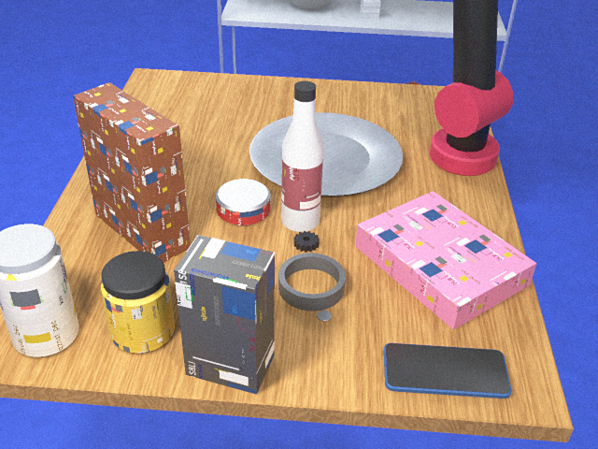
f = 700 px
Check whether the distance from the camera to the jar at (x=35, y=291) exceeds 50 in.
No.

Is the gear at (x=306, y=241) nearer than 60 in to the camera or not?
Yes.

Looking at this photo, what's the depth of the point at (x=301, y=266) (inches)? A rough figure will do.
39

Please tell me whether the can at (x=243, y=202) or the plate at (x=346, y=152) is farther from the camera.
plate

